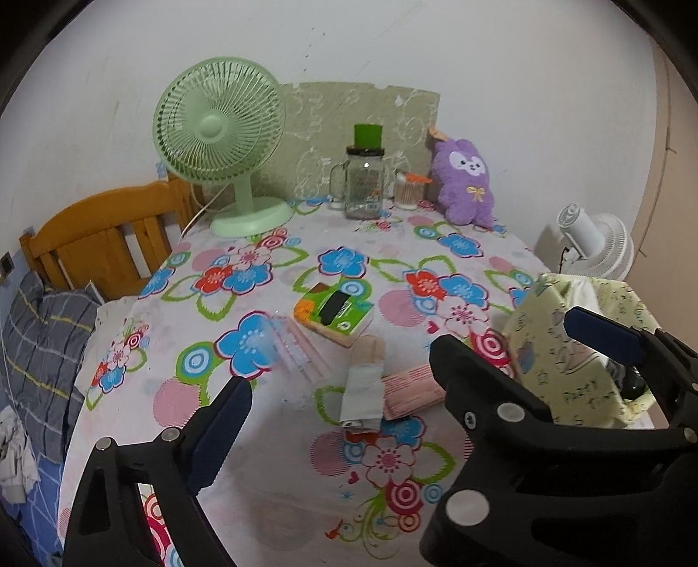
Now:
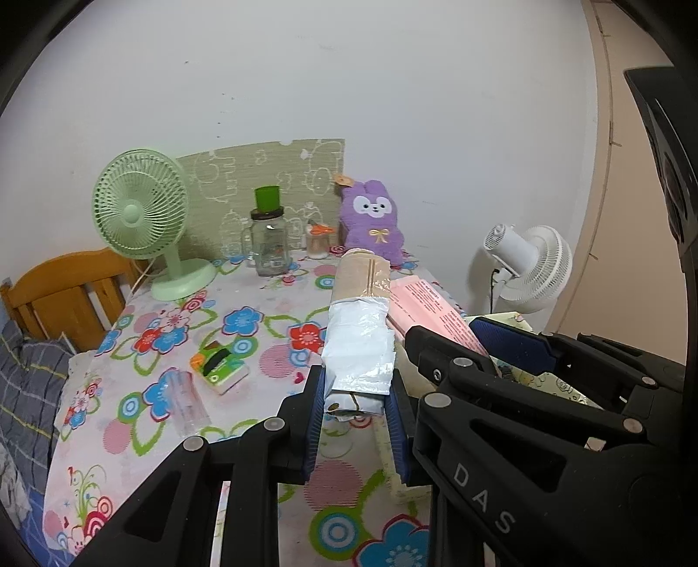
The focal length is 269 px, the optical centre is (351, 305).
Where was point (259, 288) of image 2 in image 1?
[352, 230]
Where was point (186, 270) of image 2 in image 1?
[258, 207]
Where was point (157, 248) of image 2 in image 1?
[235, 172]
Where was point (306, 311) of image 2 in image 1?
[415, 257]
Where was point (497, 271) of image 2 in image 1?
[567, 249]
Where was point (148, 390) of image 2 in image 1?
[224, 338]
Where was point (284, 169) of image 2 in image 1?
[376, 113]
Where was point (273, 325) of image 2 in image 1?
[384, 268]
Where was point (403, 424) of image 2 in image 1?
on the gripper
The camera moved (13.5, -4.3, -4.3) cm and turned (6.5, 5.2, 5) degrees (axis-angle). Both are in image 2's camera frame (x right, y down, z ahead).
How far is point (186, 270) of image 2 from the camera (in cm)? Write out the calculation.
Same point in image 1: (258, 207)
Lens distortion: too large to triangulate
Estimated depth ≈ 54.2 cm
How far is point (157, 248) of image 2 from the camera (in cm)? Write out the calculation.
Same point in image 1: (235, 172)
Lens distortion: too large to triangulate
Estimated depth ≈ 40.4 cm
